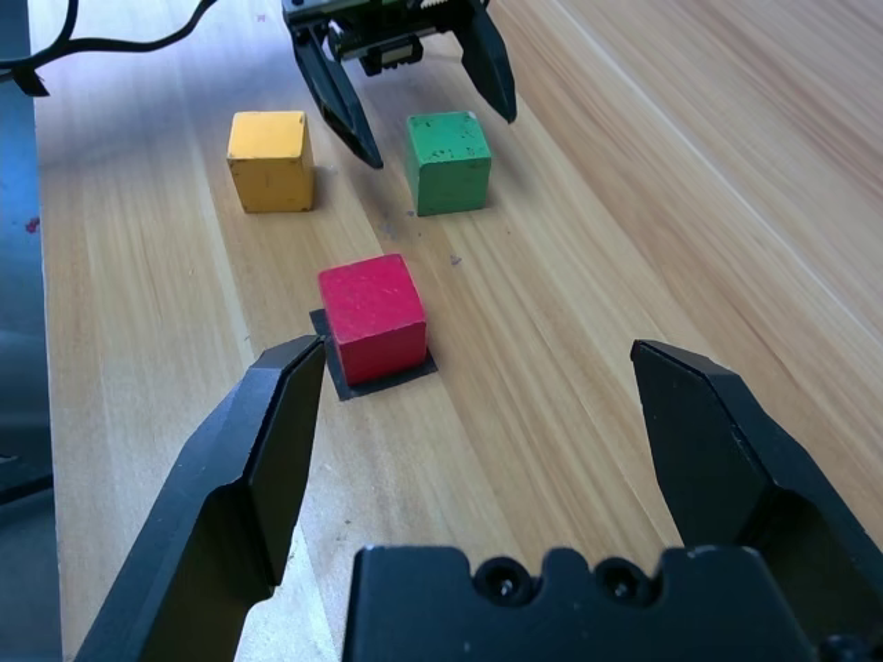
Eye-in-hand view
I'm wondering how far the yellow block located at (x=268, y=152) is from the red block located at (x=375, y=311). 0.113 m
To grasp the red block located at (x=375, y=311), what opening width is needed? 0.040 m
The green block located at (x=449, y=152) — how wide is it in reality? 0.050 m
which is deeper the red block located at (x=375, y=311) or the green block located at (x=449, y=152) the green block
